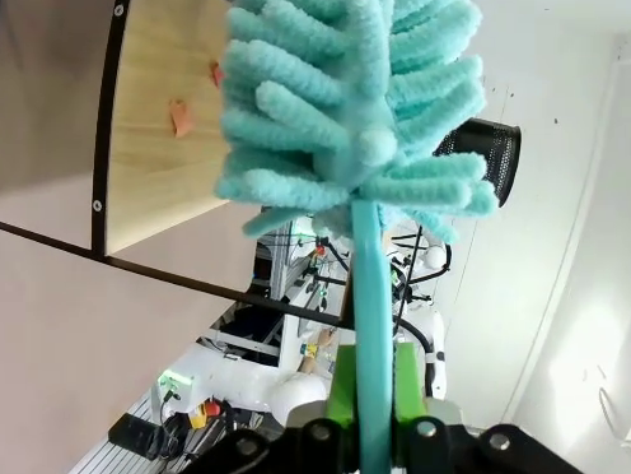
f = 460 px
Q1. Please report how much more distance separates the camera from the spot at x=491, y=334 than from the spot at x=28, y=469. [centimetres] Format: JSON
A1. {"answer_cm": 337.8}

Q2. is the spot at x=340, y=93 more distant from the lens than the shelf at x=167, y=102
Format: JSON
A2. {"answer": false}

Q3. Give me the range from the camera to the spot at x=174, y=368. [centimetres] Format: JSON
A3. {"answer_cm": 104.1}

Q4. What depth does the camera see the spot at x=318, y=334 at (centimetres)? Format: JSON
A4. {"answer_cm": 306.3}

Q5. camera to the spot at x=472, y=347 distance pls
[centimetres] Format: JSON
A5. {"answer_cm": 389.2}

Q6. Range to the spot at x=146, y=14 (centimetres)? Format: JSON
A6. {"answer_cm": 27.0}

